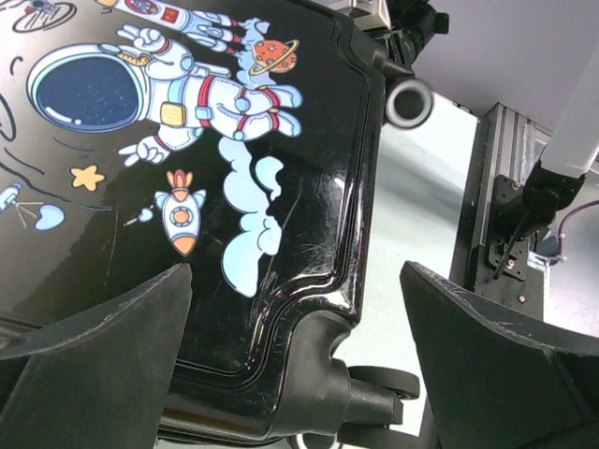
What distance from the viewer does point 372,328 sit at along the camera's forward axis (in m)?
0.469

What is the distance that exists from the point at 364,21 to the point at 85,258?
394 millimetres

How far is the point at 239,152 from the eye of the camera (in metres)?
0.260

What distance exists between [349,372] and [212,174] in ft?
0.516

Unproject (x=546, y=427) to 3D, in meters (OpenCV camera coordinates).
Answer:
(0.045, 0.036, 0.065)

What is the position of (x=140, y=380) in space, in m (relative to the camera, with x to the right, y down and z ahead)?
(-0.042, 0.042, 0.100)

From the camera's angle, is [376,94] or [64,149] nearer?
[64,149]

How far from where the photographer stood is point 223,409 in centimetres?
19.0

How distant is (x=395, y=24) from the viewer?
46.4cm

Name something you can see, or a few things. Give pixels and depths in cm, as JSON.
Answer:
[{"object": "suitcase", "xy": [309, 187], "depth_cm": 26.1}, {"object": "pale table", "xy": [412, 206], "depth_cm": 58.2}, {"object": "astronaut", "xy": [140, 94], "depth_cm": 26.2}]

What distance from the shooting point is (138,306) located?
0.104m

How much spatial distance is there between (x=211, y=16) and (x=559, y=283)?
63.3cm

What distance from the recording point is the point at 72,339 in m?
0.081

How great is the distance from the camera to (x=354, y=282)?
23.9 centimetres

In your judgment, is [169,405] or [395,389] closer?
[169,405]

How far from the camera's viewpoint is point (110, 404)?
0.279 feet

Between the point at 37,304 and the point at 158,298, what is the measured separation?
11.6 centimetres
